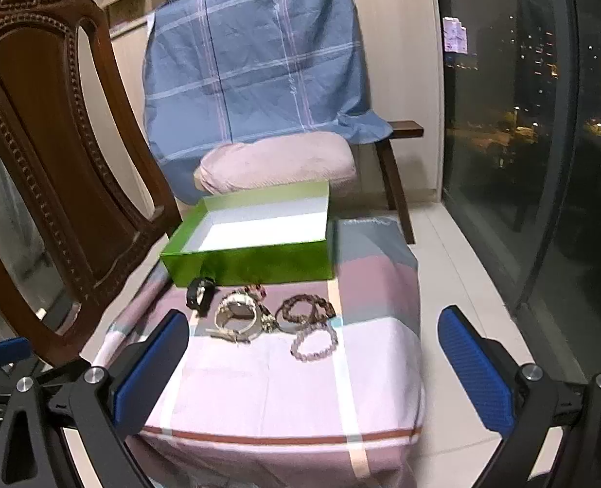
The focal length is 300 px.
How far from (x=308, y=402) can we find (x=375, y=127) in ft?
3.185

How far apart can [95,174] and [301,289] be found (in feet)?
1.237

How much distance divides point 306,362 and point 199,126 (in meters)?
1.086

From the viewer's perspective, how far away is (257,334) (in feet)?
1.255

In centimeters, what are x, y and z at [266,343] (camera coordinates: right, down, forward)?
(-4.4, 12.8, 36.6)

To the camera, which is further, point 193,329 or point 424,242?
point 424,242

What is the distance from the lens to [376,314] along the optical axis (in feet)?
1.212

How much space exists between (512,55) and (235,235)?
0.919m

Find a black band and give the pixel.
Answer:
(199,291)

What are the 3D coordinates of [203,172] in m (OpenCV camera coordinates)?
(-0.244, -0.174, 0.704)

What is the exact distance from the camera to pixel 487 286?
90.3 cm

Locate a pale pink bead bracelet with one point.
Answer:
(315, 342)

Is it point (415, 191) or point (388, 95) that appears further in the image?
point (415, 191)

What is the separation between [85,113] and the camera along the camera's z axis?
36.0cm

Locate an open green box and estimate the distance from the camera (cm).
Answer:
(252,260), 43.5 cm

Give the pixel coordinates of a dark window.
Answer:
(563, 129)

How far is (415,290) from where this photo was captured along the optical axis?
442 mm

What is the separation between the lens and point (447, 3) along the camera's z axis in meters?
0.843

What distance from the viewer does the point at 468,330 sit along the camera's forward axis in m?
0.087

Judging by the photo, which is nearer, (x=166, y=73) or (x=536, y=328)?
(x=536, y=328)

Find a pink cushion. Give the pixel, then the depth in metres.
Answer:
(276, 165), 0.673 metres

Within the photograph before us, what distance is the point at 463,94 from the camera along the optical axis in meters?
0.982

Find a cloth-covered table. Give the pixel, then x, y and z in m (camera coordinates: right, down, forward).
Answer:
[271,386], at (-0.034, 0.163, 0.313)
